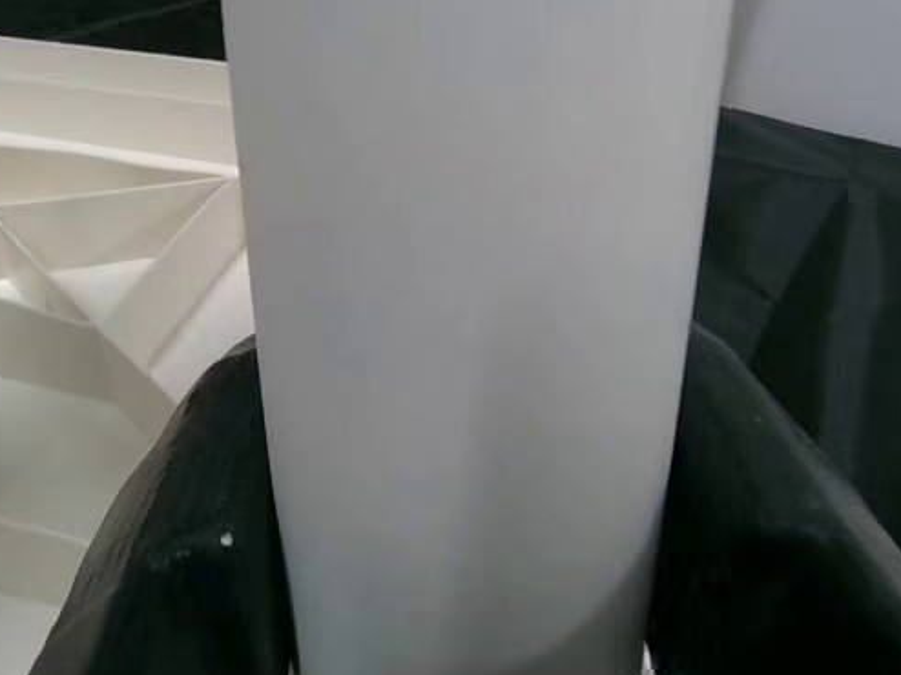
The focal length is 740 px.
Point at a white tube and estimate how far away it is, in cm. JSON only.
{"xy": [476, 42], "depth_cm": 5.1}
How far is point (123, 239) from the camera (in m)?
0.305
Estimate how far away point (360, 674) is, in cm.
6.3
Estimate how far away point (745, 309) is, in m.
0.339
